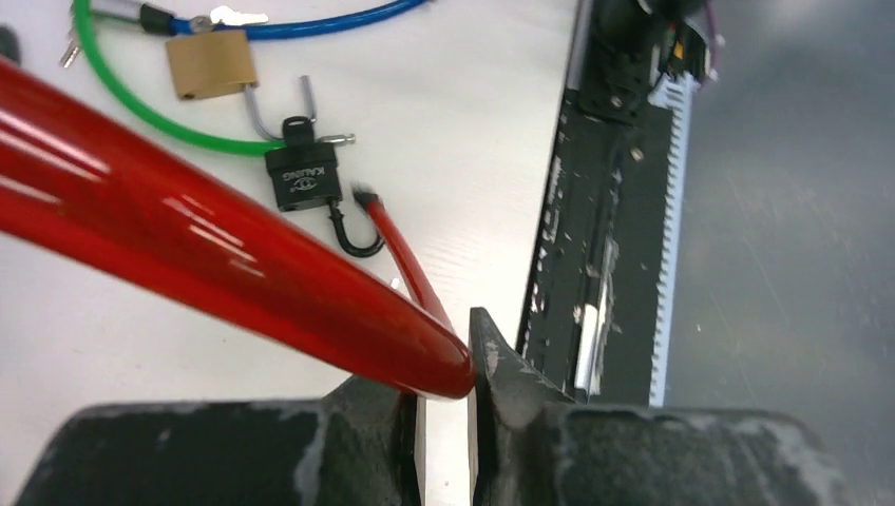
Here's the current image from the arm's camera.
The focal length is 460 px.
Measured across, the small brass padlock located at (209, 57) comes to 2.6 in.
